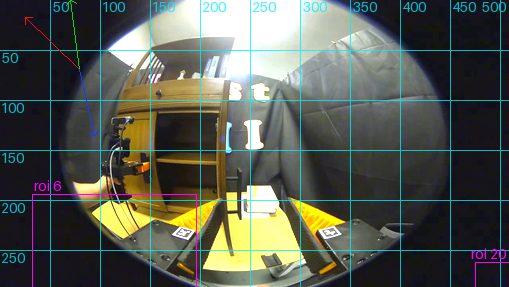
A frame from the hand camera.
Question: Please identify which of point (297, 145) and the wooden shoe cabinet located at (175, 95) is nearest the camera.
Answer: The wooden shoe cabinet located at (175, 95) is in front.

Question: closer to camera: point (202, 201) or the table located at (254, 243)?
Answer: Looks like the table located at (254, 243).

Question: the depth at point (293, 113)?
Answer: About 110.2 cm.

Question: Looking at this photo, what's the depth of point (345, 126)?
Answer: Its depth is about 57.2 cm.

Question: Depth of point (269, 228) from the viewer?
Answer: I'd say 51.4 cm.

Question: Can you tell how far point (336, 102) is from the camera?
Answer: 62.2 cm, roughly.

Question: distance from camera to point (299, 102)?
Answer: Depth: 100.5 cm.

